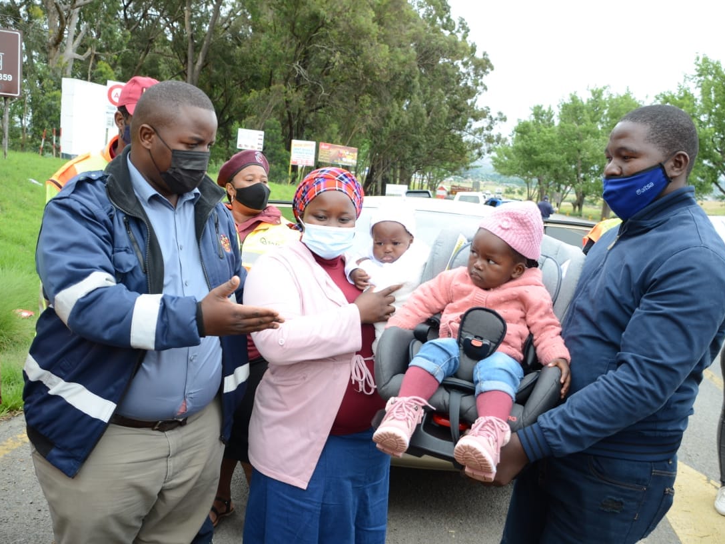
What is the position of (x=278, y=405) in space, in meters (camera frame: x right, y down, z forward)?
(-0.33, 0.53, 2.37)

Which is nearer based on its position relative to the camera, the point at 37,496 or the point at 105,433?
the point at 105,433

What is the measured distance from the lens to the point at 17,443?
438 cm

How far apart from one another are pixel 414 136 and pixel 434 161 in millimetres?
10153

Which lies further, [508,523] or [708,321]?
[508,523]

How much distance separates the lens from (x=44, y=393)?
206cm

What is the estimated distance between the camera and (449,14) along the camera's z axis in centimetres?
5039

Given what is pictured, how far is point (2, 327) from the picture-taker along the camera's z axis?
589cm

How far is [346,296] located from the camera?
249cm

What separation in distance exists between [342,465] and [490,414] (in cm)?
70

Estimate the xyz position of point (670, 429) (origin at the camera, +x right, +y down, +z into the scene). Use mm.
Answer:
(1075, 549, 2063)

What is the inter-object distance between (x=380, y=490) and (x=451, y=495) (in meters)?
1.73

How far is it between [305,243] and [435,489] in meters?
2.49

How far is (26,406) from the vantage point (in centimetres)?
212

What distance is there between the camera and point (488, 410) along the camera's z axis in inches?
80.3

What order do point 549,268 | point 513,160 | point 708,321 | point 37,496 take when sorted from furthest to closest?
point 513,160 > point 37,496 > point 549,268 > point 708,321

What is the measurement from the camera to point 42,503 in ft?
12.0

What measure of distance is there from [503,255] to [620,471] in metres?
0.90

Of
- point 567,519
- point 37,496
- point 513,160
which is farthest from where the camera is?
point 513,160

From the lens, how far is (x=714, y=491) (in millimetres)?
4432

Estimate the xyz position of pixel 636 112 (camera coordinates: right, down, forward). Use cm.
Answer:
(99, -57, 213)

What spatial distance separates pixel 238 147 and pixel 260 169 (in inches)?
604
